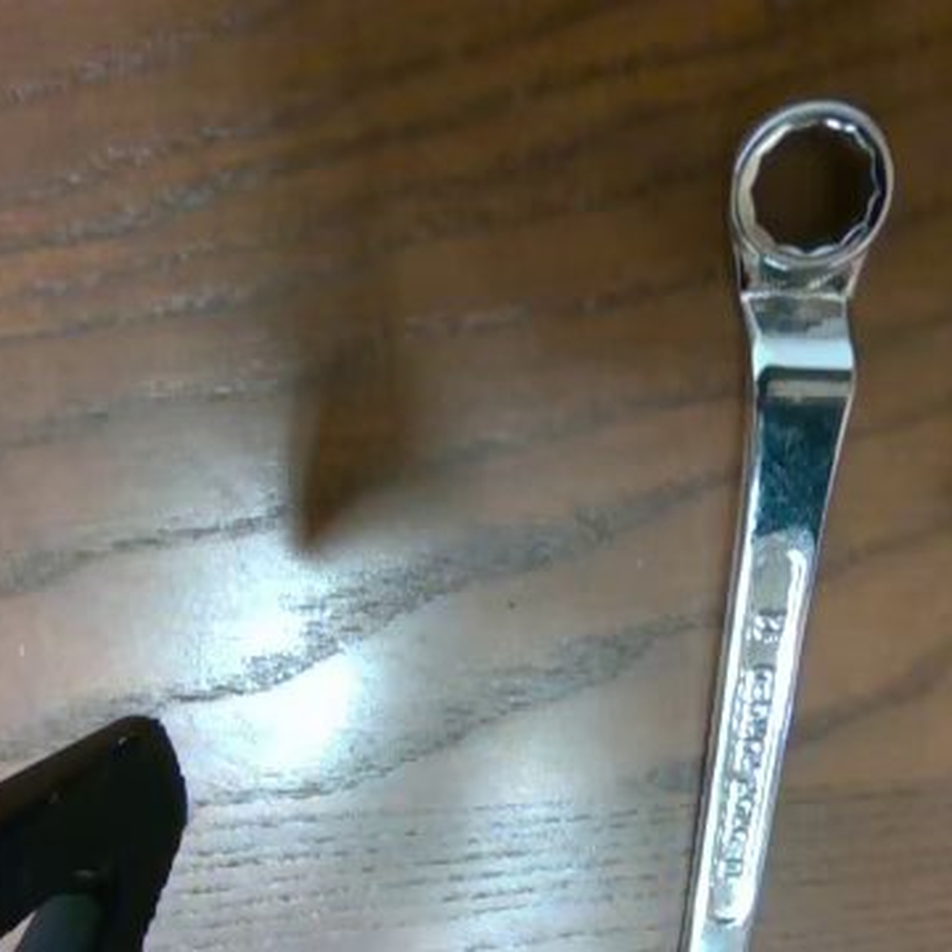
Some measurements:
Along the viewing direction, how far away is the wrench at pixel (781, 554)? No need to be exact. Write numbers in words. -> Ten centimetres
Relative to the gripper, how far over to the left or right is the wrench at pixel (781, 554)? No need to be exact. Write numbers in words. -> Three centimetres right
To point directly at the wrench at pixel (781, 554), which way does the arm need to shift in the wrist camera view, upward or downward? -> Up
